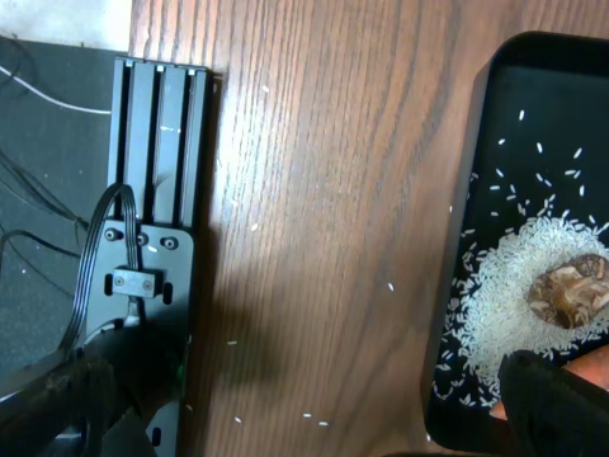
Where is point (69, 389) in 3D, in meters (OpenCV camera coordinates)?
(-0.044, 0.030, 0.077)

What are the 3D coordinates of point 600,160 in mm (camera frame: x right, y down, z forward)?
(202, -46, 276)

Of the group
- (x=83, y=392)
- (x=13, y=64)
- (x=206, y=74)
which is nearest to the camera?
(x=83, y=392)

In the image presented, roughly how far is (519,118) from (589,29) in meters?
0.071

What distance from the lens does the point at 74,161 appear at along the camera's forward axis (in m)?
0.286

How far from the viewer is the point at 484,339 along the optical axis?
30.0 cm

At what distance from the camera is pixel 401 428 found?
1.049ft

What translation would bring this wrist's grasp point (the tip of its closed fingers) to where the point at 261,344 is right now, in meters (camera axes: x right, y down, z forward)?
(-0.032, 0.053, 0.213)

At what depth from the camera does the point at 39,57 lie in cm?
27.4

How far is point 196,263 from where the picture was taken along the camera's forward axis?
26.9cm

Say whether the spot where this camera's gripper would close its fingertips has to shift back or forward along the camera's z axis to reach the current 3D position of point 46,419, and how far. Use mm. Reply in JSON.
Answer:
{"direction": "back", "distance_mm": 24}

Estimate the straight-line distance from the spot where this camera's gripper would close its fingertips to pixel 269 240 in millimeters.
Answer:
201

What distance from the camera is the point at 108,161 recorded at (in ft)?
0.939

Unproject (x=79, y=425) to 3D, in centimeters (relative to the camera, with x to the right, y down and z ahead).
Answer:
(-4.6, 4.0, 8.3)

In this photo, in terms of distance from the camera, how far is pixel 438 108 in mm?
274

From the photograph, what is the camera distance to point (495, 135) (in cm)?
27.4

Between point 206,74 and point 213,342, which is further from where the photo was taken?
point 213,342

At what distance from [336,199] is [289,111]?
6.8 centimetres

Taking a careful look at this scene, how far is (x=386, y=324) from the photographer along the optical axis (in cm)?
30.4

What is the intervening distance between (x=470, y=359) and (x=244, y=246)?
0.186 meters

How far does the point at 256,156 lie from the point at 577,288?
234 millimetres

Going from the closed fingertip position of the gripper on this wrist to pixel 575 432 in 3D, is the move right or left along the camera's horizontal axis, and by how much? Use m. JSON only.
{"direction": "right", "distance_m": 0.047}

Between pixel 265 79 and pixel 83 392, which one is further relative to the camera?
pixel 265 79

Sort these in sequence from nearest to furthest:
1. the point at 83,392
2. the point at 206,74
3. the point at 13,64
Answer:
the point at 83,392
the point at 206,74
the point at 13,64

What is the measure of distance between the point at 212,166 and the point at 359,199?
0.104 metres

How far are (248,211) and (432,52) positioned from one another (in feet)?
0.531
